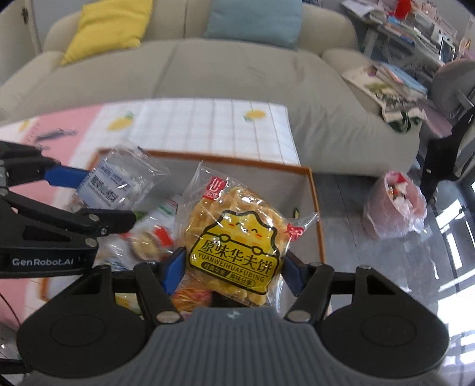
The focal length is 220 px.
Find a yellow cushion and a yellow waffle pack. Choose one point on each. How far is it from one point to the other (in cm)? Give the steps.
Yellow cushion: at (116, 28), depth ≈ 69.0 cm
Yellow waffle pack: at (236, 240), depth ≈ 12.5 cm
Difference in the image plane ≈ 99.1 cm
Depth difference = 69.0 - 12.5 = 56.5 cm
Total distance = sqrt(difference in the image plane^2 + depth difference^2) = sqrt(99.1^2 + 56.5^2) = 114.1 cm
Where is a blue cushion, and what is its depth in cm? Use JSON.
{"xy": [267, 22], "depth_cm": 78.0}
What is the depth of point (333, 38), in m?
0.916
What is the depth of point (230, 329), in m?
0.051
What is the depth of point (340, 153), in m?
0.700
